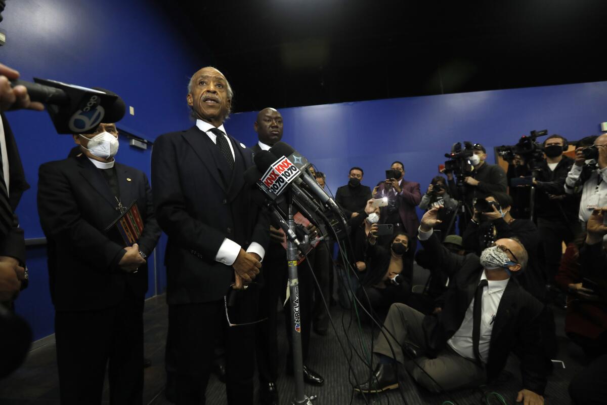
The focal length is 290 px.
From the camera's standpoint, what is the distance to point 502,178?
3494 millimetres

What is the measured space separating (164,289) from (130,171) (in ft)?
9.86

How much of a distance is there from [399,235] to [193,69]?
15.4ft

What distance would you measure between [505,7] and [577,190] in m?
4.42

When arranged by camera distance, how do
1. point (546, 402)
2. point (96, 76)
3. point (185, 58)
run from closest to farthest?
point (546, 402)
point (96, 76)
point (185, 58)

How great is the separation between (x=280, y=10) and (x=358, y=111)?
228 cm

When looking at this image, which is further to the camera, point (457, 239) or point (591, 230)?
point (457, 239)

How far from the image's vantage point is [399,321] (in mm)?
2193

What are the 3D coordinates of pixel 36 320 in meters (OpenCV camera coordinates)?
(-2.20, 0.97, 2.40)

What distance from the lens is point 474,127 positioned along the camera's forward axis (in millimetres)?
5613

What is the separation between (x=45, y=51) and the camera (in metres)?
2.50

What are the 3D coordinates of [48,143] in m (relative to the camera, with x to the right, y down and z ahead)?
(-2.22, -0.51, 2.54)

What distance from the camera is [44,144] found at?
2.50 metres

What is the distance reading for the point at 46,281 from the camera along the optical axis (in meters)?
2.50

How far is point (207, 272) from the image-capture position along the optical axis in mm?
1073

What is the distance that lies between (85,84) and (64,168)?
204 centimetres

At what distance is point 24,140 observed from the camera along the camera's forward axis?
2.33 meters

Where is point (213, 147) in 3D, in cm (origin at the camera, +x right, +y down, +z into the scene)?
(-37, -23, 120)

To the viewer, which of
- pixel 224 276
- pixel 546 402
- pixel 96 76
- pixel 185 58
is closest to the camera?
pixel 224 276

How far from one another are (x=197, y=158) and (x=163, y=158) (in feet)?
0.39

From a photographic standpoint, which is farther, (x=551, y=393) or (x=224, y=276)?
(x=551, y=393)

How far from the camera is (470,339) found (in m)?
1.95
